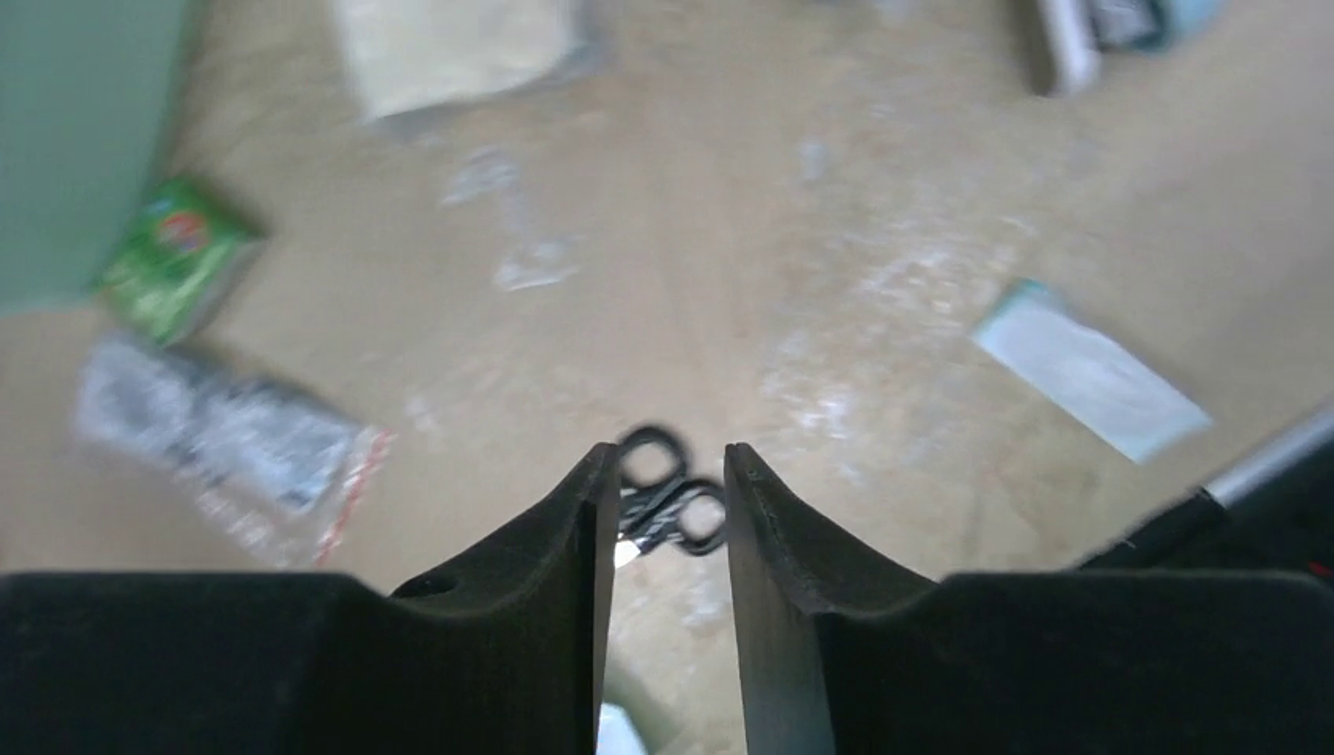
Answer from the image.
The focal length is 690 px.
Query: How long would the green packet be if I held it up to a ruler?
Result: Approx. 6.1 centimetres.
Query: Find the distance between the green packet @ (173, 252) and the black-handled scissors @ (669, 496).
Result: Approx. 21.4 centimetres.
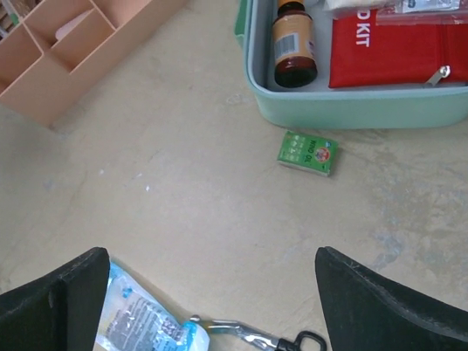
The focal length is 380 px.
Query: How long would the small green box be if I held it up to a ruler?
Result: Approx. 5.6 centimetres.
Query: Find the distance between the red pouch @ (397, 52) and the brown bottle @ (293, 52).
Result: Approx. 10.3 centimetres.
